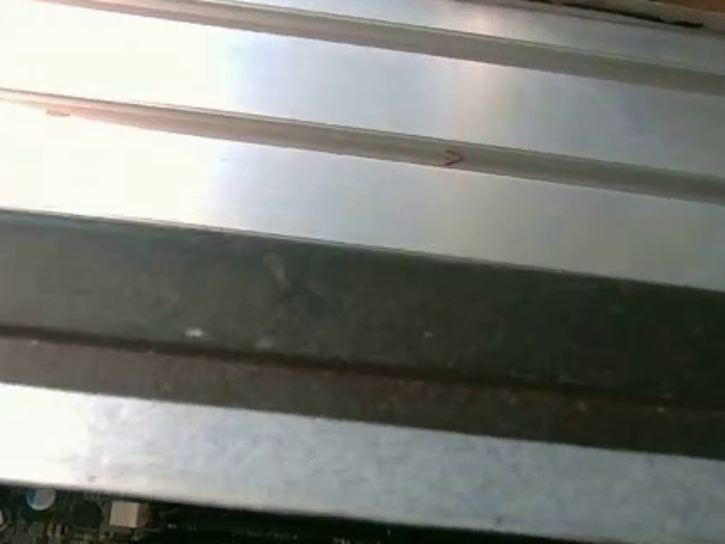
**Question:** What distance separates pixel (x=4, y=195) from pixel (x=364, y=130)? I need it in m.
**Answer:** approx. 0.121 m

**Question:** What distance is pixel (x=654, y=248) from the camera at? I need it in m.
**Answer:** approx. 0.226 m

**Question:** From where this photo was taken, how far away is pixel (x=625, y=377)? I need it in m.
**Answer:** approx. 0.045 m

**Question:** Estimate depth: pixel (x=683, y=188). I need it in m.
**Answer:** approx. 0.230 m

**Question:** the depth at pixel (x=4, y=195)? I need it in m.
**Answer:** approx. 0.235 m

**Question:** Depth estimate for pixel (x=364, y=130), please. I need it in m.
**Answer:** approx. 0.237 m

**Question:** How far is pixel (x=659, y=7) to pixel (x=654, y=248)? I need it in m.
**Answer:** approx. 0.084 m

